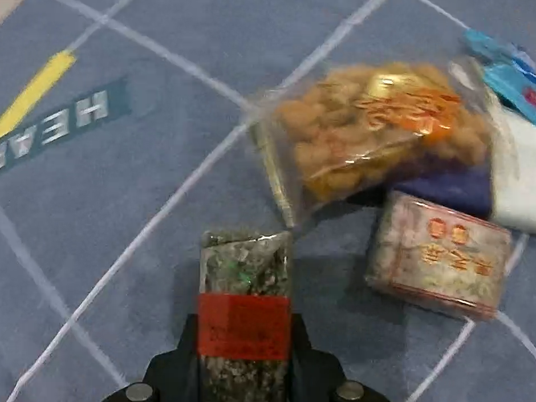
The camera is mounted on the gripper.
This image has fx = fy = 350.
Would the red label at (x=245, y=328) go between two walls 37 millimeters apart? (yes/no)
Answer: yes
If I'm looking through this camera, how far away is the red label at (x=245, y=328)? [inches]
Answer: 3.8 inches
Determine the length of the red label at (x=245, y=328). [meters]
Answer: 0.026 meters
